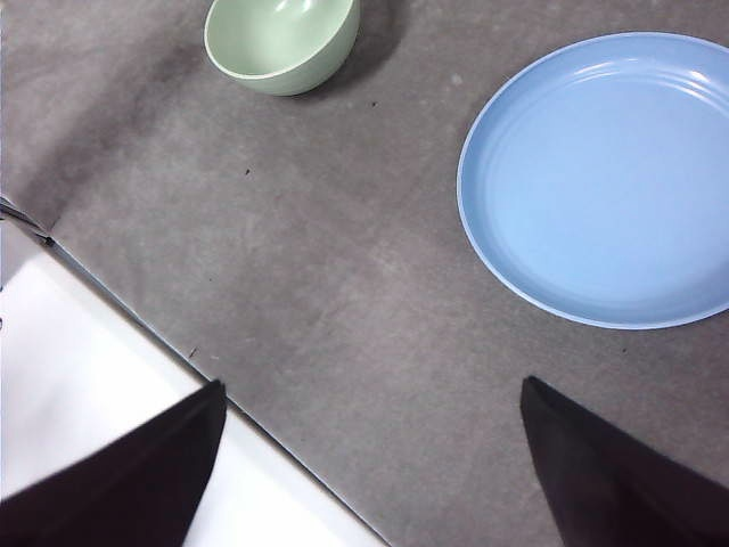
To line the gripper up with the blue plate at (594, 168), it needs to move 0.147 m right.
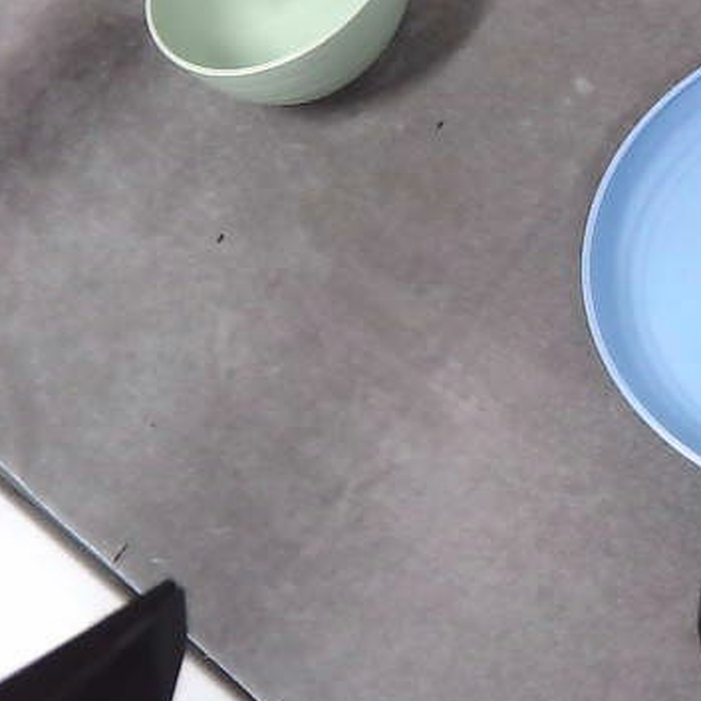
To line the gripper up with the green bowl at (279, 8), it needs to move 0.089 m left.
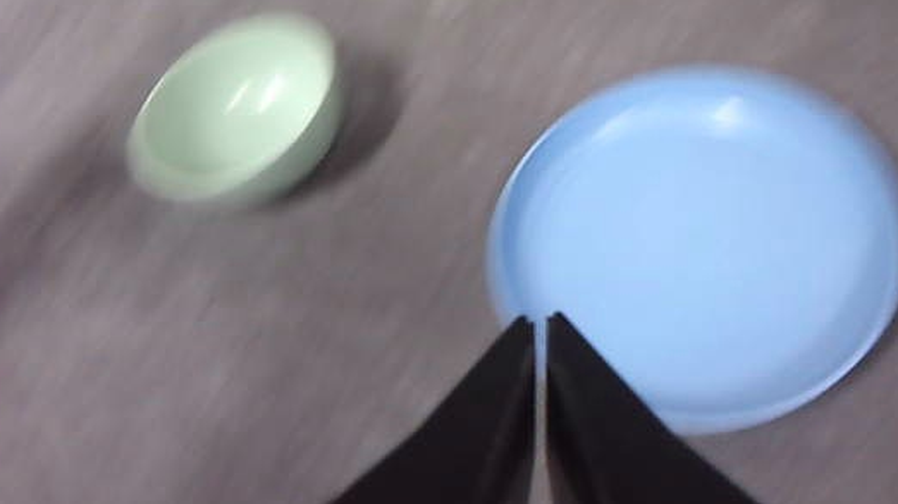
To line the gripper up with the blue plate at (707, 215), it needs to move 0.092 m right.
